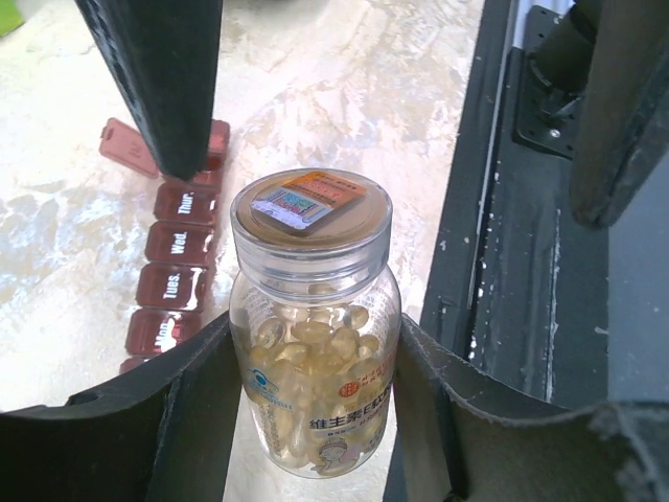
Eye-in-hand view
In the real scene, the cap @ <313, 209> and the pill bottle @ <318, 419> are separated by 6 cm, point to point.
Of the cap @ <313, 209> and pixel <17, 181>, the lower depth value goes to the cap @ <313, 209>.
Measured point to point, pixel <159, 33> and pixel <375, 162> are 27 cm apart.
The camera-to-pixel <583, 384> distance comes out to 30 cm.
